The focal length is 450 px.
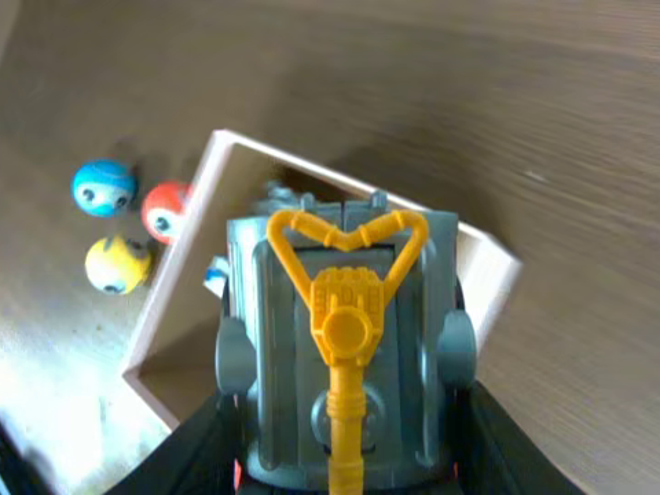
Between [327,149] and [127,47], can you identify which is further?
[127,47]

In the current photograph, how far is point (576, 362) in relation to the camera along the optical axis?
0.257 meters

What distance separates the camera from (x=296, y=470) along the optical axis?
0.081 m

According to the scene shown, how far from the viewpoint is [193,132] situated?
1.561 ft

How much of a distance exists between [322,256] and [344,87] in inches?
13.03

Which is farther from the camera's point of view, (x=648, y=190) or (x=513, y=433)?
(x=648, y=190)

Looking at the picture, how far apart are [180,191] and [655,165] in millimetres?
351

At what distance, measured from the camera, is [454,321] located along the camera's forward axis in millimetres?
82

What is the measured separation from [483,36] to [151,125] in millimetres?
373

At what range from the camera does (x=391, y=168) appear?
0.341m

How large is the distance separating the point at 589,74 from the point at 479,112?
69 mm

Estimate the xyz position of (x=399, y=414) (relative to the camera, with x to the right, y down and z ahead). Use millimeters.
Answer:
(12, 30, 80)

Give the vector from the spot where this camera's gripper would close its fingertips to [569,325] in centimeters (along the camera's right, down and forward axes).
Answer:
(14.2, 1.1, 16.7)

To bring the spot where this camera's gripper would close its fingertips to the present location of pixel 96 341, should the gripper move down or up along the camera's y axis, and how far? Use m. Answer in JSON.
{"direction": "down", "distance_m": 0.071}

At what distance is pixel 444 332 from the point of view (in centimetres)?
8.2

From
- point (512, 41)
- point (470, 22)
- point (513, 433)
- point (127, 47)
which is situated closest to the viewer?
point (513, 433)

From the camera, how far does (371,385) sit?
0.264 ft

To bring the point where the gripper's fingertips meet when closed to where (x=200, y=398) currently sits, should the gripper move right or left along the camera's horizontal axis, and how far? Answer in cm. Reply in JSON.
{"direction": "left", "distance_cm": 9.0}

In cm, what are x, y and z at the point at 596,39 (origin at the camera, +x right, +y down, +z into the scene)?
(17.0, -13.3, 28.1)

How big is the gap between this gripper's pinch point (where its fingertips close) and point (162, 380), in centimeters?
26.0

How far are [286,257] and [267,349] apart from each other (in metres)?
0.017

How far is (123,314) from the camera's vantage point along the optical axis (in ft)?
1.580

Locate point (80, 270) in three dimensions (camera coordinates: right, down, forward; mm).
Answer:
(-302, 28, 538)

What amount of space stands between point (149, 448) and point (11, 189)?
1.595ft

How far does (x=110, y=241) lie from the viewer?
436 millimetres

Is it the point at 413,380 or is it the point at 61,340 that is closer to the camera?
the point at 413,380

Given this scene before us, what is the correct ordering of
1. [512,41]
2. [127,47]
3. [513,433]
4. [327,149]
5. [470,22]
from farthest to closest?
[127,47]
[327,149]
[470,22]
[512,41]
[513,433]
